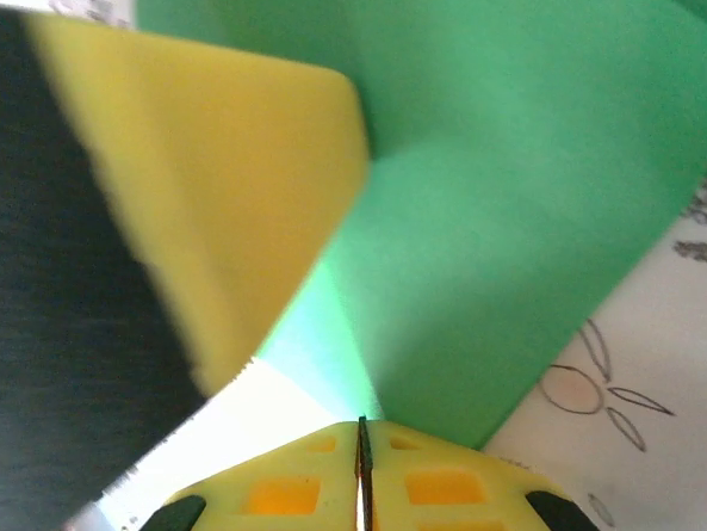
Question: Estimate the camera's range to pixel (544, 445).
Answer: 7.1 centimeters.

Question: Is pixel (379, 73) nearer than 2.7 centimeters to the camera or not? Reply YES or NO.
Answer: NO.

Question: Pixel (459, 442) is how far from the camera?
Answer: 8.3 centimeters.

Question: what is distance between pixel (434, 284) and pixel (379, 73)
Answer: 3.2 centimeters.

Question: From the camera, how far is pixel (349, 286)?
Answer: 8.4 centimeters.

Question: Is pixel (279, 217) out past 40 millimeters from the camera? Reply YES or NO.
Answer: YES.

